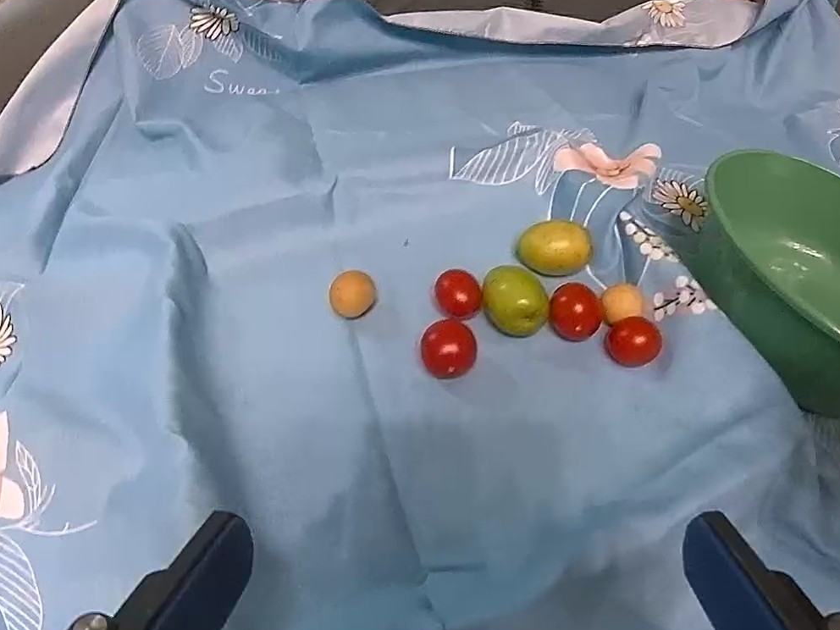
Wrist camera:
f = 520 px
Operator: To grasp the green fruit at column 512, row 295, what opening width is needed? Roughly is fine.
Robot: Somewhere near 4 centimeters.
Operator: distance from camera to the green fruit at column 512, row 295? Roughly is fine.
Robot: I'd estimate 27 centimeters.
